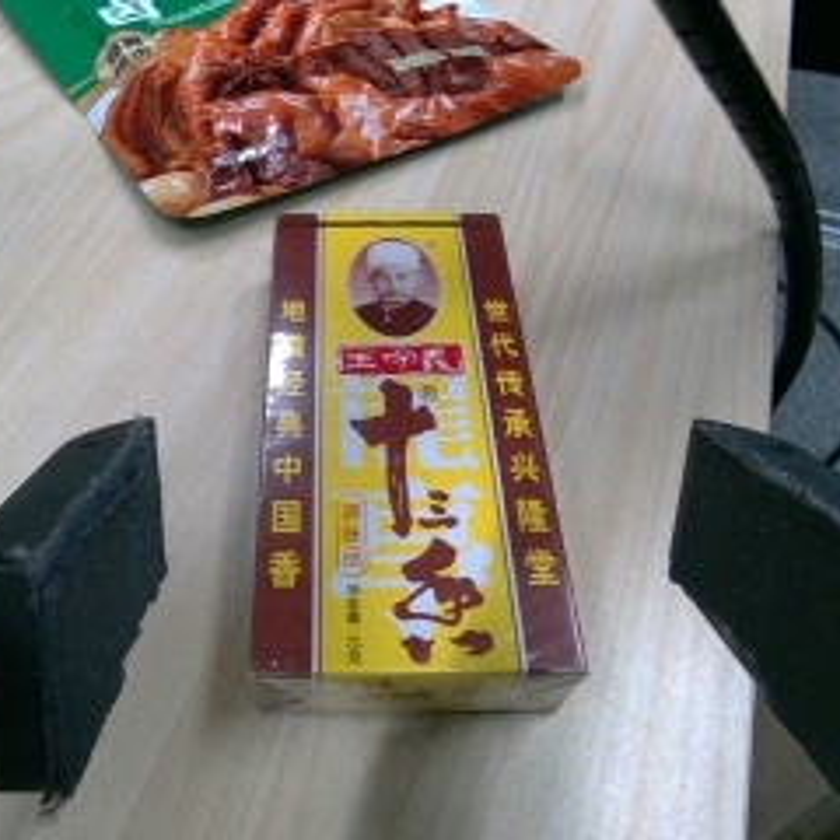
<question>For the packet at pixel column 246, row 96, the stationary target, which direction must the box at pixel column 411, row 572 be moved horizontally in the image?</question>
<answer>left</answer>
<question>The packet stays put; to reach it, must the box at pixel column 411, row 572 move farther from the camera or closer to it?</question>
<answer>farther</answer>
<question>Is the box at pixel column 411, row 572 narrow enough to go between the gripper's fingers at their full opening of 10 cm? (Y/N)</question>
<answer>Y</answer>
